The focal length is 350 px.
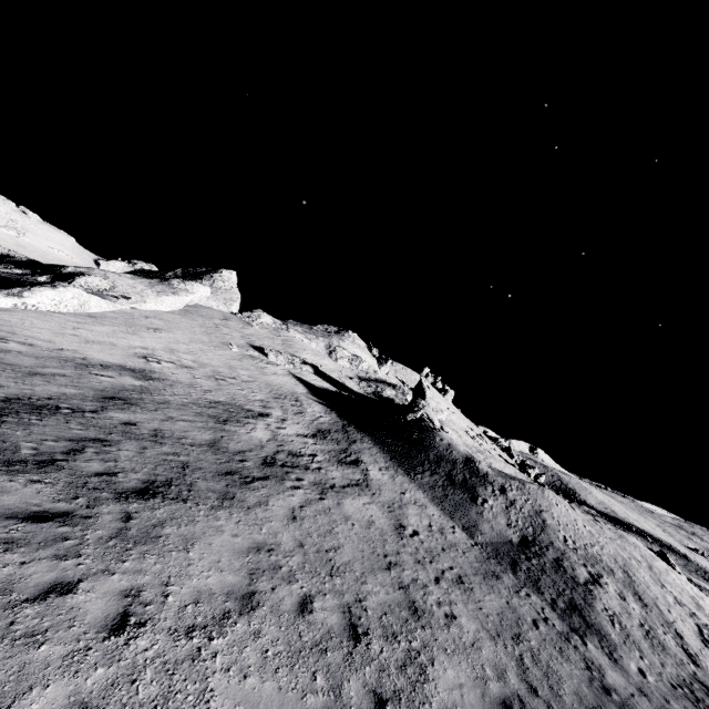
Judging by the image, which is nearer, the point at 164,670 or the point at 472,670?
the point at 164,670

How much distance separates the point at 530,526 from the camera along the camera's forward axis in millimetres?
17312

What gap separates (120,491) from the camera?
8.27 m

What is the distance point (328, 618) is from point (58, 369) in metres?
14.1

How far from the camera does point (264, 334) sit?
4028 cm

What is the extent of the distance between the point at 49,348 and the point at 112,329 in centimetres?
606

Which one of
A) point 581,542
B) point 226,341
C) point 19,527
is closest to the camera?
point 19,527

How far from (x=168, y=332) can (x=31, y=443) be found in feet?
60.8

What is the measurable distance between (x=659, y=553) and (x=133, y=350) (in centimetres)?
3702

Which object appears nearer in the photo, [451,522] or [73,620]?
[73,620]

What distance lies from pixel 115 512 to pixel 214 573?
253 cm

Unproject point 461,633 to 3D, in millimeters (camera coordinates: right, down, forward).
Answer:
(2509, 6539, 8320)

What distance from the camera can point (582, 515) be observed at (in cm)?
2266

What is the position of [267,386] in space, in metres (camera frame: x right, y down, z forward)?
(-6.37, 2.31, 25.98)

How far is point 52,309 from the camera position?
20.2m

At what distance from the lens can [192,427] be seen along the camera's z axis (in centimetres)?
1451

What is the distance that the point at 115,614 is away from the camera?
5.11m

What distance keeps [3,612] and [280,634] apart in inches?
153

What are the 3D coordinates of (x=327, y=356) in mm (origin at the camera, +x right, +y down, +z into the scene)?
(-3536, 217, 46188)

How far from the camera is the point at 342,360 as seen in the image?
46.4 m

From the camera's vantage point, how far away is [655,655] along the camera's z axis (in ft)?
36.6

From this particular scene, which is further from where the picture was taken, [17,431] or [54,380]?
[54,380]

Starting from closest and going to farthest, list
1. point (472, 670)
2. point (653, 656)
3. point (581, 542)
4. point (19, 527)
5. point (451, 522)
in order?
point (19, 527), point (472, 670), point (653, 656), point (451, 522), point (581, 542)
